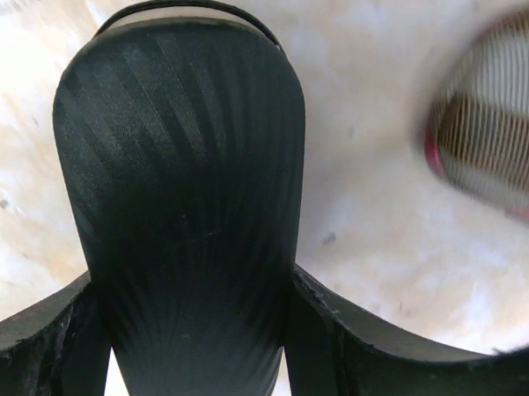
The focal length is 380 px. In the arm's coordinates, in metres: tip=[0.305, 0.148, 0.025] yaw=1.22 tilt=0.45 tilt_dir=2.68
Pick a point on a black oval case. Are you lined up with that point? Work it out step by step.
Black oval case: pixel (181, 193)
Spot straight below the gripper: (201, 266)
Offset right in the picture ≈ -0.006 m
Offset up in the picture ≈ 0.046 m
Picture right, in the arm's axes = (cos(yaw), sin(yaw)) = (cos(1.22), sin(1.22)) = (0.344, 0.939)
Picture up, in the arm's axes = (-sin(yaw), cos(yaw)) = (-0.939, 0.344)
Move = offset right × picture right + offset up × picture up = -0.006 × (0.344, 0.939) + 0.046 × (-0.939, 0.344) = (-0.045, 0.010) m
New position = tip + move = (0.305, 0.148) + (-0.045, 0.010) = (0.260, 0.158) m
Distance to move = √((-0.045)² + 0.010²) = 0.046 m
Lined up (within 0.02 m)? 0.046 ≥ 0.02, so no
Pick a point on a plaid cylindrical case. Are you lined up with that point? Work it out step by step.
Plaid cylindrical case: pixel (515, 140)
Spot straight below the gripper: (201, 266)
Offset right in the picture ≈ 0.089 m
Offset up in the picture ≈ 0.056 m
Picture right, in the arm's axes = (cos(yaw), sin(yaw)) = (cos(1.22), sin(1.22)) = (0.344, 0.939)
Picture up, in the arm's axes = (-sin(yaw), cos(yaw)) = (-0.939, 0.344)
Move = offset right × picture right + offset up × picture up = 0.089 × (0.344, 0.939) + 0.056 × (-0.939, 0.344) = (-0.022, 0.103) m
New position = tip + move = (0.305, 0.148) + (-0.022, 0.103) = (0.283, 0.251) m
Distance to move = √((-0.022)² + 0.103²) = 0.105 m
Lined up (within 0.02 m)? 0.105 ≥ 0.02, so no
